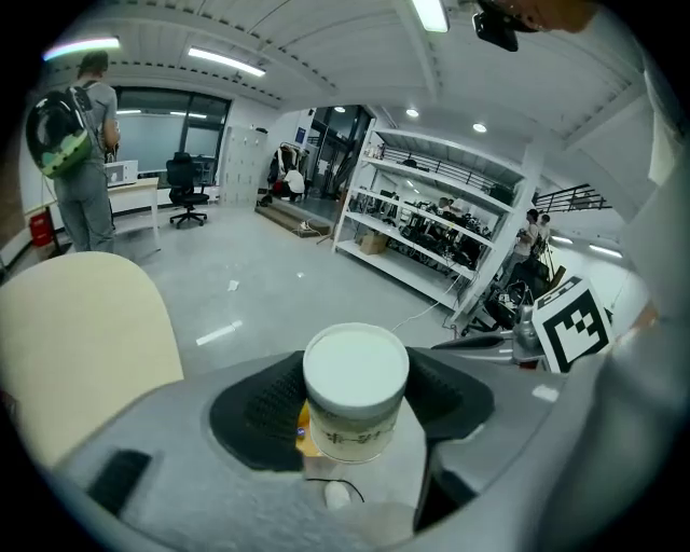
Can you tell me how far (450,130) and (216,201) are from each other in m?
7.80

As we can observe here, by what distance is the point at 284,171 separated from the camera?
12.670ft

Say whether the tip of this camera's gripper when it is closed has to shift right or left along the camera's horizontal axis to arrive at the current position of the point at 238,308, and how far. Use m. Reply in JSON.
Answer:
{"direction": "left", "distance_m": 0.863}

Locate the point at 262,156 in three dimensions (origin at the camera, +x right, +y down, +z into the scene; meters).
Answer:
(-2.139, -2.739, 3.162)

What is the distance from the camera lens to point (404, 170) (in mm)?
1745

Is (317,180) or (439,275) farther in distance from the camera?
(317,180)

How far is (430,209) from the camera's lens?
5.619 ft

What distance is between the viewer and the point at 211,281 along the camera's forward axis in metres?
1.20

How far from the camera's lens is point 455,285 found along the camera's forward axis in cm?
218.8

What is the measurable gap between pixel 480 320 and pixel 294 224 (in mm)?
3323

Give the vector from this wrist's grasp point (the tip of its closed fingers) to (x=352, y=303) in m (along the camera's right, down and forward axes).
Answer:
(-0.003, 0.267, 1.453)

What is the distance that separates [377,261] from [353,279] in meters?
0.52

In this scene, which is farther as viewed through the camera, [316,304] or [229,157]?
[229,157]

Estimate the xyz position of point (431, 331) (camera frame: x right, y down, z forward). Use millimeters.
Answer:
(820, 625, 1514)

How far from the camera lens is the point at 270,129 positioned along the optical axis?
3204mm

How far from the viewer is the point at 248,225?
2535mm

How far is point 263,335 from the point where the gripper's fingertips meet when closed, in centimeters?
111.4

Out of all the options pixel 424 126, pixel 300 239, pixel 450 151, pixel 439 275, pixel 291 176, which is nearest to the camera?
pixel 450 151

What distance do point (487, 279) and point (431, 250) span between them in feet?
2.94

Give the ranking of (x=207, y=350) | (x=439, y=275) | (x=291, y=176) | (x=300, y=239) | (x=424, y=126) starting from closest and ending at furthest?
(x=207, y=350) → (x=439, y=275) → (x=300, y=239) → (x=291, y=176) → (x=424, y=126)

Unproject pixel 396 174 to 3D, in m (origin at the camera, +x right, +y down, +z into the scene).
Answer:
(0.684, -1.484, 2.246)

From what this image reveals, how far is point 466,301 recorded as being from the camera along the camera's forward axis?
1.72 meters

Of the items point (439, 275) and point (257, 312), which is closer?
point (257, 312)

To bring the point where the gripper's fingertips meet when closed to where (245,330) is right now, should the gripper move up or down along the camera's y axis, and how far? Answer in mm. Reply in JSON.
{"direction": "down", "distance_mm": 350}

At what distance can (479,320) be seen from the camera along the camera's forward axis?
5.792ft

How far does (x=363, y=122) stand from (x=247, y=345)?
7947 millimetres

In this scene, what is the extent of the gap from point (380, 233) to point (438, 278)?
3.560ft
